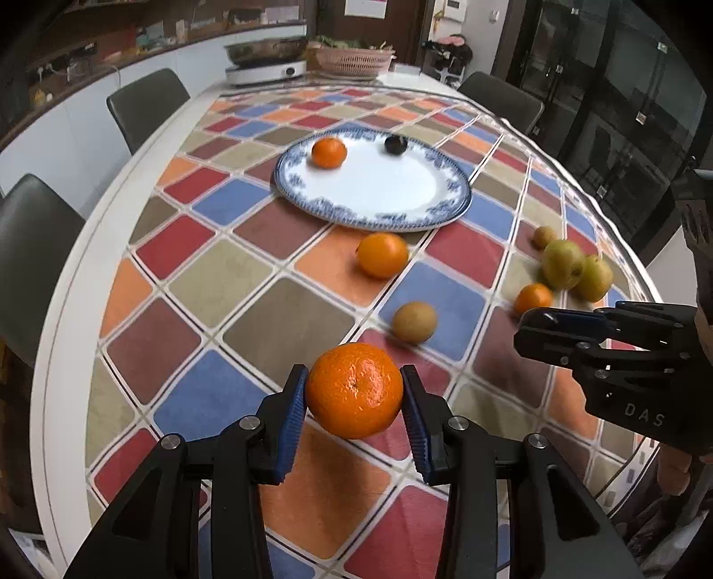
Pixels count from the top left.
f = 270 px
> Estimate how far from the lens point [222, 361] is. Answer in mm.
162 millimetres
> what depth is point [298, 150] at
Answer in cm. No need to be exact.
29 centimetres
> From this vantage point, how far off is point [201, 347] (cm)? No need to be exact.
17 centimetres
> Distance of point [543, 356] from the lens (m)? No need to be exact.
0.12 metres
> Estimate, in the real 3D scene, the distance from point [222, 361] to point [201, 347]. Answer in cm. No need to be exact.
2 centimetres
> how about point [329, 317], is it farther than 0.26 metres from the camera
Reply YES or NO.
NO
